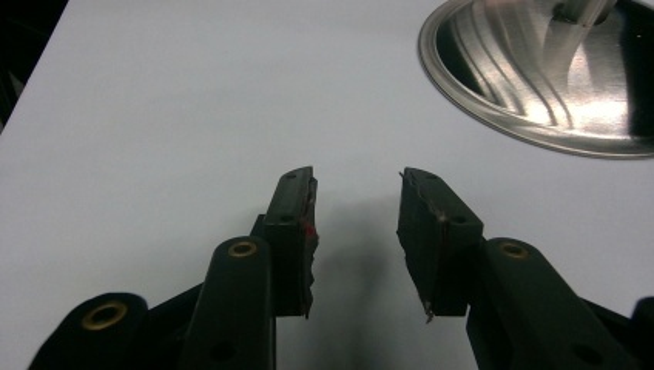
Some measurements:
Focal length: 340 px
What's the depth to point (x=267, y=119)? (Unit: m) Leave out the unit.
0.164
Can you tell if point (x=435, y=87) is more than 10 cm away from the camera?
yep
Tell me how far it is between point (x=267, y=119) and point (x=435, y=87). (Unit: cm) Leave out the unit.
8.6
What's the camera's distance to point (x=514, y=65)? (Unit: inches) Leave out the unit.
6.6
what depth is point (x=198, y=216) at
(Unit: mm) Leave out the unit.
134
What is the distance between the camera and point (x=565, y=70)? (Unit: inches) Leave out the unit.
6.4
